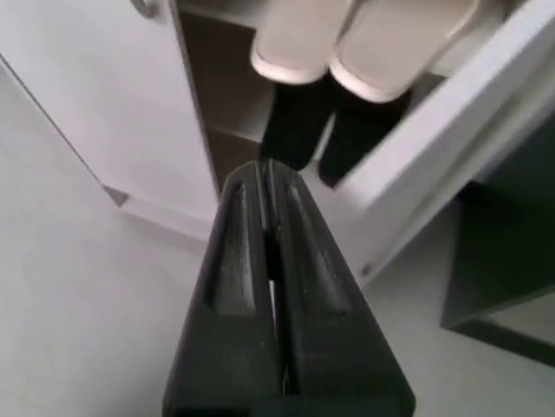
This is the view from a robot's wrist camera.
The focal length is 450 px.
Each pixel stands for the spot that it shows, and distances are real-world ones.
* **range pixel (548, 184) to pixel (431, 236):** 0.388 m
* **pixel (72, 94) distance from lens:** 0.601 m
* **camera proximity pixel (548, 184) vs pixel (36, 172):** pixel (548, 184)
* **pixel (431, 236) vs pixel (97, 27) closest:** pixel (97, 27)
